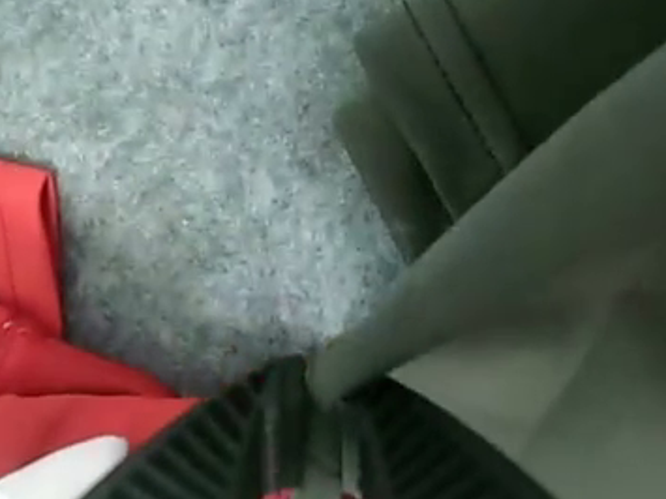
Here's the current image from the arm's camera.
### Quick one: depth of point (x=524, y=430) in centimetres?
approximately 15 cm

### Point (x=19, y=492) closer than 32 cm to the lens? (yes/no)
yes

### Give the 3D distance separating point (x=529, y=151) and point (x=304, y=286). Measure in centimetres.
approximately 5 cm

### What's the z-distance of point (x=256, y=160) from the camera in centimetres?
approximately 17 cm

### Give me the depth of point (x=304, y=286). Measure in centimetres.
approximately 17 cm

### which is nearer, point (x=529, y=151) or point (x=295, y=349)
point (x=529, y=151)

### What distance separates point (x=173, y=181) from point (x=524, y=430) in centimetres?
approximately 8 cm

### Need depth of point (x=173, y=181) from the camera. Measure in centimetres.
approximately 17 cm

